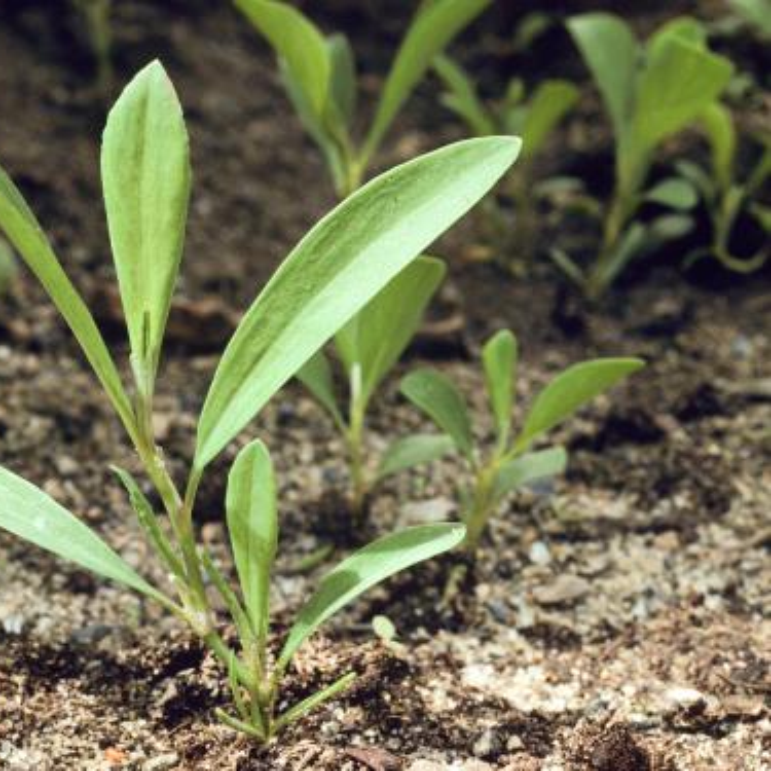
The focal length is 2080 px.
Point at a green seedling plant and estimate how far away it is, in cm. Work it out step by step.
Position in the image: (233, 387)
Edges: (159, 66), (233, 726)
Apparent span = sqrt((233 - 159)^2 + (726 - 66)^2) = 664 px
Real span ≈ 7.1 cm
Distance = focal length * real span / apparent span = 2080 * 7.1 / 664 = 22.2 cm
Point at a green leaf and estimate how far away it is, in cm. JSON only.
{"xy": [11, 223], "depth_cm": 20.9}
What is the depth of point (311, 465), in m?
0.30
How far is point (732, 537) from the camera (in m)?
0.28
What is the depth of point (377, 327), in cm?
26.3
